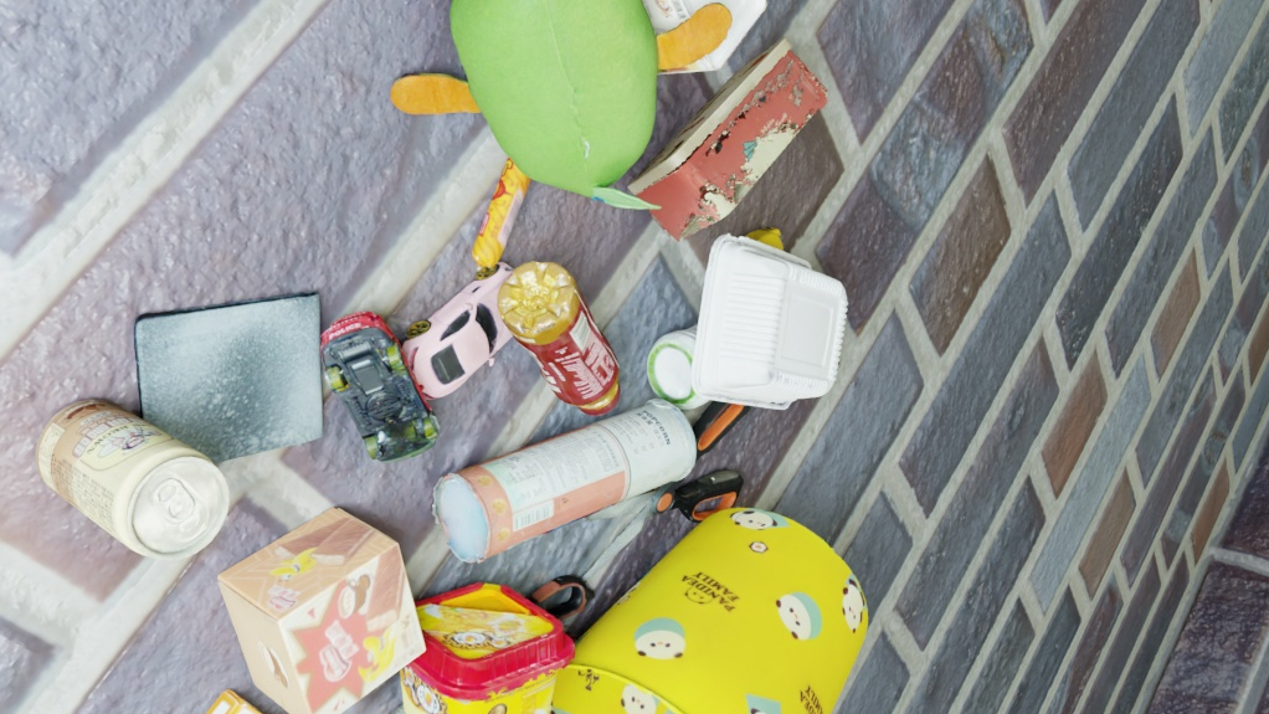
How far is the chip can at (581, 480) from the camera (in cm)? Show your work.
Opposite edges: (442, 527), (691, 427)
Actual span parallel to the image plane: about 20.9 cm
Span in the image = sqrt((691 - 442)^2 + (527 - 427)^2) = 268 px
Focal length: about 1140 px
Depth = focal length * actual span / span in the image = 1140 * 20.9 / 268 = 88.9 cm
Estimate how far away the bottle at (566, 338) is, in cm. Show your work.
Opposite edges: (519, 265), (601, 414)
Actual span parallel to the image plane: about 12.7 cm
Span in the image = sqrt((601 - 519)^2 + (414 - 265)^2) = 170 px
Depth = focal length * actual span / span in the image = 1140 * 12.7 / 170 = 85.2 cm
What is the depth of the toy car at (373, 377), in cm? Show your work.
Opposite edges: (342, 317), (409, 457)
Actual span parallel to the image plane: about 10.3 cm
Span in the image = sqrt((409 - 342)^2 + (457 - 317)^2) = 155 px
Depth = focal length * actual span / span in the image = 1140 * 10.3 / 155 = 75.8 cm
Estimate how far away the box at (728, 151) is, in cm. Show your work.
Opposite edges: (807, 66), (657, 223)
Actual span parallel to the image plane: about 17.6 cm
Span in the image = sqrt((807 - 657)^2 + (223 - 66)^2) = 217 px
Depth = focal length * actual span / span in the image = 1140 * 17.6 / 217 = 92.5 cm
